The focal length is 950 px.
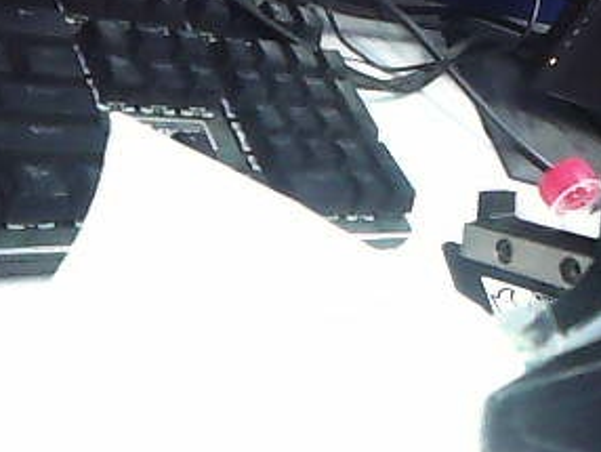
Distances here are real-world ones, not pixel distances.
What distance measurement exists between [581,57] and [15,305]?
1.322ft

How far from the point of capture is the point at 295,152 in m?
0.398

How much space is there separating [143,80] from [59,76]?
38 millimetres

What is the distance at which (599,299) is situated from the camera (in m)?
0.170

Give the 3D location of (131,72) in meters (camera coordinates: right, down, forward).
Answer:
(-0.067, -0.061, 0.379)

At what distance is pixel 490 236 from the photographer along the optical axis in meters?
0.246

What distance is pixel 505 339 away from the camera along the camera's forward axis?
0.501 feet

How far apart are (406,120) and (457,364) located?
425mm

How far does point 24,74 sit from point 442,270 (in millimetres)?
227

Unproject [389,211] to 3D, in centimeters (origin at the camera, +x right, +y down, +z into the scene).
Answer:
(3.9, -0.6, 41.5)

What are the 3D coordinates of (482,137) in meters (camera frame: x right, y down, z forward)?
(0.116, -0.056, 0.602)

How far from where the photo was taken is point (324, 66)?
447mm

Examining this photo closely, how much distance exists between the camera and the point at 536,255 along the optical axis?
235 millimetres

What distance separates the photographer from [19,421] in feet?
0.994

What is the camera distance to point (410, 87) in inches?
23.15

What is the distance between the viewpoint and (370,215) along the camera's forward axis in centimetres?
41.3

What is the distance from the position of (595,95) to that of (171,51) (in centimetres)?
33.3

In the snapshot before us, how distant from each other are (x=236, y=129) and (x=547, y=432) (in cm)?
27.6
